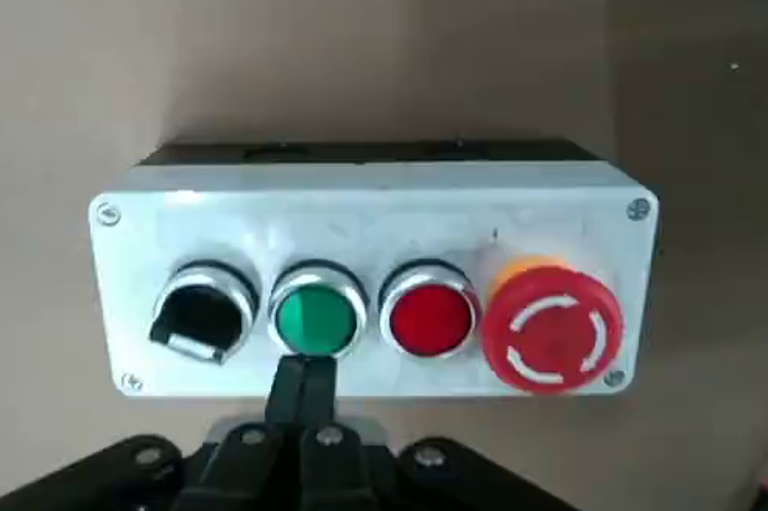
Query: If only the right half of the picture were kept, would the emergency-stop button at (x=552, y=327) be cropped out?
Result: no
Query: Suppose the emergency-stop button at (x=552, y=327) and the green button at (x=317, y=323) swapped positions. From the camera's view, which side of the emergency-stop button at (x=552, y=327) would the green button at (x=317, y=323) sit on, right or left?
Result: right
